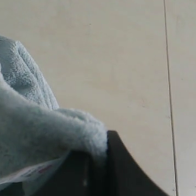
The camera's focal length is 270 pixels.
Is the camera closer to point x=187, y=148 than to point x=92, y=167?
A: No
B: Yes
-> A
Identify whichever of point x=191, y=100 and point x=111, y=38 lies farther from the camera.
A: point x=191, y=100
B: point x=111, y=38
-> A
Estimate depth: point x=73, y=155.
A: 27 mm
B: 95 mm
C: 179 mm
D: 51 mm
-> B
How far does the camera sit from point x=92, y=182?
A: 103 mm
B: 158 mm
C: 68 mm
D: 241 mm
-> A
